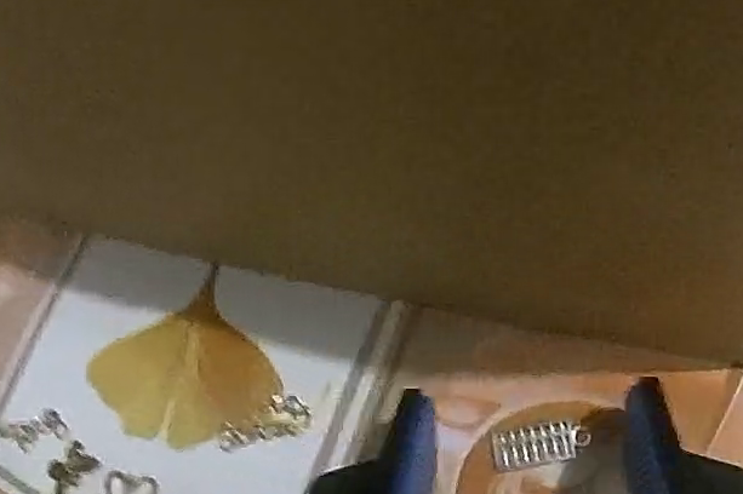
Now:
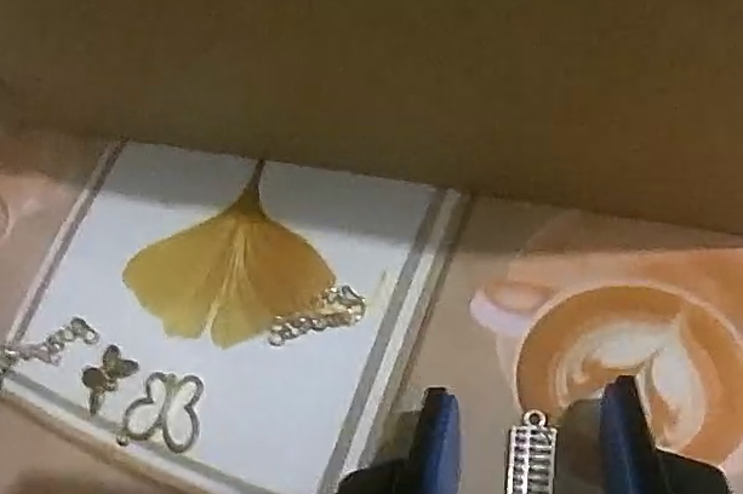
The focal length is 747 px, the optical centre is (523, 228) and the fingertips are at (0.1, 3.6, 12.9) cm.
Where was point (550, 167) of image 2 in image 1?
[494, 281]
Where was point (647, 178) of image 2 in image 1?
[593, 294]
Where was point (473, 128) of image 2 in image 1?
[417, 239]
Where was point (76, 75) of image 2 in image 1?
[38, 175]
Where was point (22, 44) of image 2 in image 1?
out of view
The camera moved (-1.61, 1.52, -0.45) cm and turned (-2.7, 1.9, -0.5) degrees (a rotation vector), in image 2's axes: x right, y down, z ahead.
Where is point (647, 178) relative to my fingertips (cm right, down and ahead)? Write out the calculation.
Match in image 1: (593, 294)
Lens distortion: small
With the camera's turn undone = (593, 294) rotated by (2.7, -1.9, 0.5) degrees = (567, 259)
Parallax in y = 259 - 178 = 81 px
Pixels from centre = 259 - 228 = 31 px
Depth = (focal length × move down - pixels from centre × move ahead) / parallax = (747 × 1.52 - 31 × (-0.45)) / 81 = (1135.44 - (-13.95)) / 81 = 1149.39 / 81 = 14.2 cm
Right of the camera = (x - centre x) × depth / focal length = (647 - 523) × 14.2 / 747 = 2.4 cm
Down from the camera = (y - centre y) × depth / focal length = (178 - 228) × 14.2 / 747 = -1.0 cm
Offset = (right, down, depth) - fingertips = (2.4, -1.0, 14.2) - (0.1, 3.6, 12.9) = (2.3, -4.6, 1.3) cm
Between the fingers? no
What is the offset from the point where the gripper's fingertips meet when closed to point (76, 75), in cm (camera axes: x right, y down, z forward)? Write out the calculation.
Match in image 1: (38, 175)
Lens distortion: too large to triangulate
Estimated depth ≈ 15.1 cm
Right of the camera ≈ -10.6 cm
Down from the camera ≈ -3.6 cm
Offset = (right, down, depth) - fingertips = (-10.6, -3.6, 15.1) - (0.1, 3.6, 12.9) = (-10.7, -7.2, 2.2) cm
Between the fingers? no
